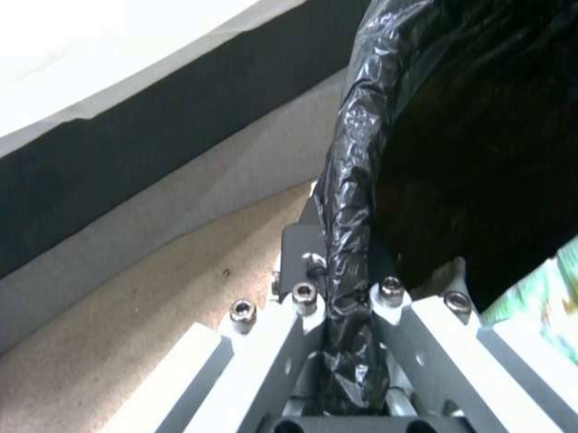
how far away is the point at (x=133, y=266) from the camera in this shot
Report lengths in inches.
22.7 inches
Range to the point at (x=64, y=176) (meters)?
0.374 meters
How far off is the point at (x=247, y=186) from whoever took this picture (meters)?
0.596 meters
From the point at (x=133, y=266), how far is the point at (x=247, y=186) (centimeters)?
25.1 centimeters
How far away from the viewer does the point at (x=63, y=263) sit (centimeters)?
49.2 centimeters
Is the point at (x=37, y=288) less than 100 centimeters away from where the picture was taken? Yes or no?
yes
